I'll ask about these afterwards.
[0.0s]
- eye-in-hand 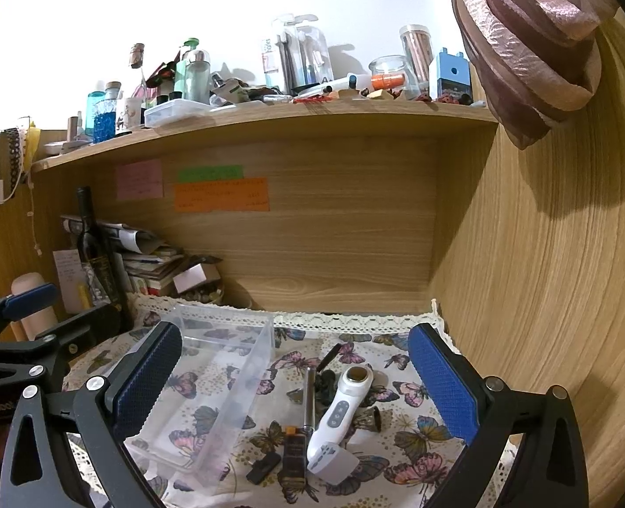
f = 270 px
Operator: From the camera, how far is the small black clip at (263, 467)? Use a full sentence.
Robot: The distance from the camera to the small black clip at (263, 467) is 8.4 in.
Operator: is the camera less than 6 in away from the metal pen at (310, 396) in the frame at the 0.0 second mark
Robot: Nope
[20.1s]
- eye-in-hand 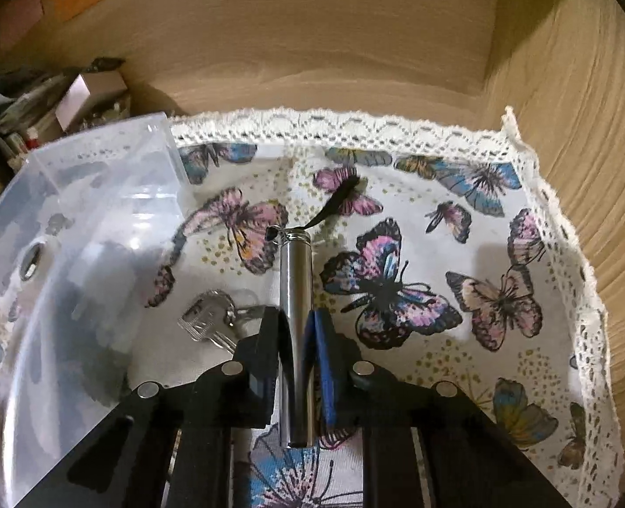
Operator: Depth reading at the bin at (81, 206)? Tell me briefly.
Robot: The bin at (81, 206) is at a depth of 7.4 in.
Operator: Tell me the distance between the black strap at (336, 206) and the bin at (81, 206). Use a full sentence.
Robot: The distance separating the black strap at (336, 206) and the bin at (81, 206) is roughly 9.4 in.
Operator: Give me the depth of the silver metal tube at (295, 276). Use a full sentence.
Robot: Looking through the camera, the silver metal tube at (295, 276) is about 5.0 in away.
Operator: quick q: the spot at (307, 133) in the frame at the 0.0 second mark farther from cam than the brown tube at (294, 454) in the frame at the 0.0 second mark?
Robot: Yep
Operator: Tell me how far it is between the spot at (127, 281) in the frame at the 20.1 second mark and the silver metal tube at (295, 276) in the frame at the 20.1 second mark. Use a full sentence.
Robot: The vector from the spot at (127, 281) in the frame at the 20.1 second mark to the silver metal tube at (295, 276) in the frame at the 20.1 second mark has a length of 4.5 in.
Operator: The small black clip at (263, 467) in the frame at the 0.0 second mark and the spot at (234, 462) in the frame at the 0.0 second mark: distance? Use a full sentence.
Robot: The small black clip at (263, 467) in the frame at the 0.0 second mark and the spot at (234, 462) in the frame at the 0.0 second mark are 1.2 in apart.
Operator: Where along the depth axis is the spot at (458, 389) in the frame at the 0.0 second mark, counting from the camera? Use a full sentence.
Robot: The spot at (458, 389) in the frame at the 0.0 second mark is at a depth of 2.7 in.
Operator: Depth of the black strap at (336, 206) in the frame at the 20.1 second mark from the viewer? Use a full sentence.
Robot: Judging by eye, the black strap at (336, 206) in the frame at the 20.1 second mark is 7.1 in from the camera.
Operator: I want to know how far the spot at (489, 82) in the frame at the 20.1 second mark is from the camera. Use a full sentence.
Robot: Judging by eye, the spot at (489, 82) in the frame at the 20.1 second mark is 8.0 in from the camera.
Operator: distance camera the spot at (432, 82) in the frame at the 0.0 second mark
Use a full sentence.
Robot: The camera's distance to the spot at (432, 82) in the frame at the 0.0 second mark comes out to 11.5 in.
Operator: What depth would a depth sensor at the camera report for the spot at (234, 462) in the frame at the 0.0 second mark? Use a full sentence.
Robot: The depth of the spot at (234, 462) in the frame at the 0.0 second mark is 8.5 in.
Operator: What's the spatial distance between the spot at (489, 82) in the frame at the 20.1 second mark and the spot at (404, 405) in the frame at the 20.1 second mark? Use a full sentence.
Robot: As the crow flies, the spot at (489, 82) in the frame at the 20.1 second mark to the spot at (404, 405) in the frame at the 20.1 second mark is 12.5 in.
